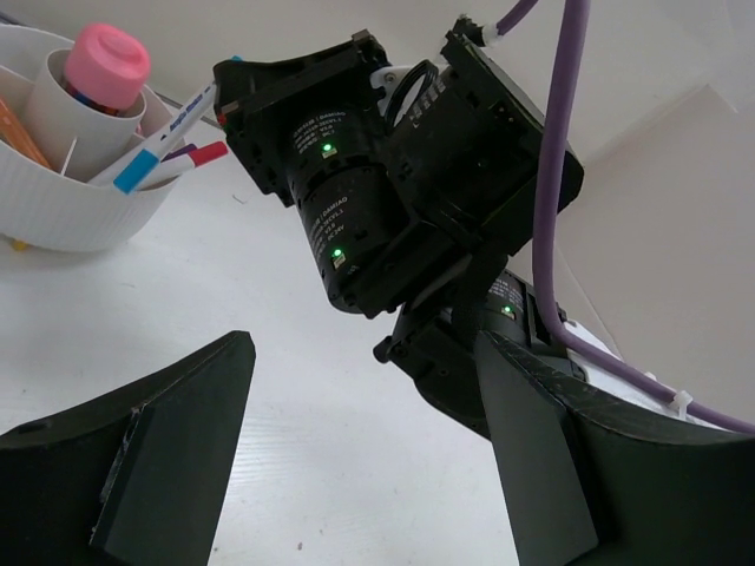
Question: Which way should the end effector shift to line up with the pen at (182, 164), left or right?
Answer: Left

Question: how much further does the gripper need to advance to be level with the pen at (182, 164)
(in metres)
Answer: 0.210 m

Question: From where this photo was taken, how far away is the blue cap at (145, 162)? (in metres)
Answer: 0.293 m

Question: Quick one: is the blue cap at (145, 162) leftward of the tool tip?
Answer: Yes

